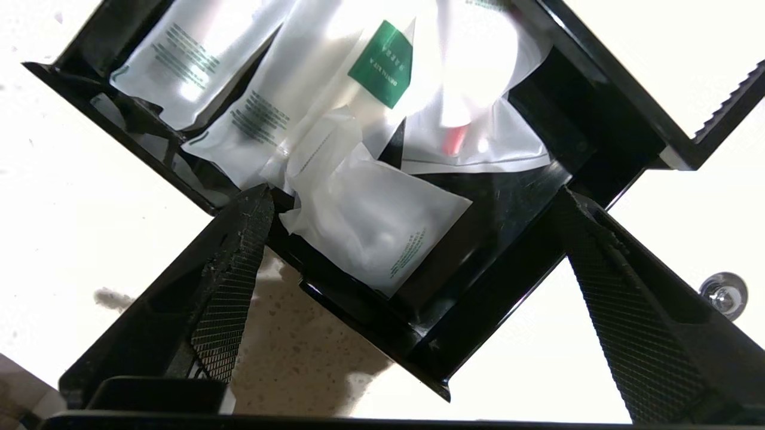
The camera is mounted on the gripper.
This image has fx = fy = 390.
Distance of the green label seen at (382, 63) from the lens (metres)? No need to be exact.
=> Around 0.17 m.
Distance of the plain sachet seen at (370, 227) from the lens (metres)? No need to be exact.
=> Around 0.18 m.
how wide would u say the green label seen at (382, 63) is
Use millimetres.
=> Around 25 mm.
